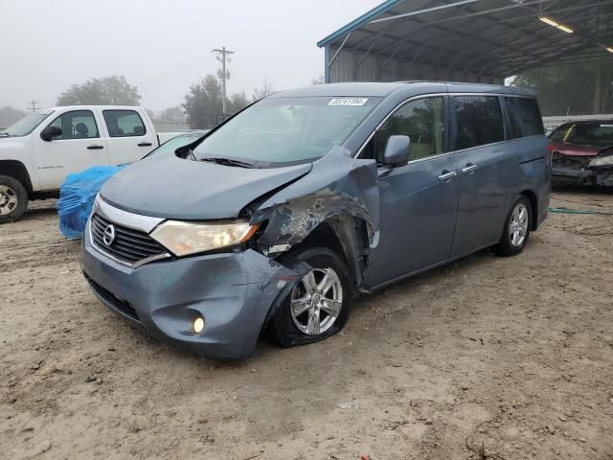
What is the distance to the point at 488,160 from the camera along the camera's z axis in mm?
4840

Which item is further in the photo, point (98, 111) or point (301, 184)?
point (98, 111)

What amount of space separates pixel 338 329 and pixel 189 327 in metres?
1.14

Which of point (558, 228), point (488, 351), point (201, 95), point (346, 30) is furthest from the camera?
point (201, 95)

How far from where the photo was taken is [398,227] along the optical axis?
3.87 metres

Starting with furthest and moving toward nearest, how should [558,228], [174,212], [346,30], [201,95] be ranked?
[201,95], [346,30], [558,228], [174,212]

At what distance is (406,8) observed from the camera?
14359 mm

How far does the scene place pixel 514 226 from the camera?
18.3 ft

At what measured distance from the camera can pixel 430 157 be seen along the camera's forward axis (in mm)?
4234

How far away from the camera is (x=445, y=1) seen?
47.9ft

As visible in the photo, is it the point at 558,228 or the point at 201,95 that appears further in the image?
the point at 201,95

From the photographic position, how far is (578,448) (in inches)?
98.3

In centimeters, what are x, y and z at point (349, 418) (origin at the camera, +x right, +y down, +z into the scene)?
(23, 100, 270)

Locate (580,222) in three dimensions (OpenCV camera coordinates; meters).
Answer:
(4.12, -0.11, 7.59)

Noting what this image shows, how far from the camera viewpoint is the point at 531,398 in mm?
2906

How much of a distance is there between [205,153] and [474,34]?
1713 cm

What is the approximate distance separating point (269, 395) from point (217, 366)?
0.46m

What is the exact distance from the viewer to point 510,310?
422cm

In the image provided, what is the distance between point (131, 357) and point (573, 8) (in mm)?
16318

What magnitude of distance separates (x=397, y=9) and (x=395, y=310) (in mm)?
12454

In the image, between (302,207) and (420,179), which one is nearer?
(302,207)

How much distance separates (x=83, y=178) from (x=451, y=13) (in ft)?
43.6

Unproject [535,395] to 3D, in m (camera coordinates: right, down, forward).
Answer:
(1.33, 0.96, 2.94)
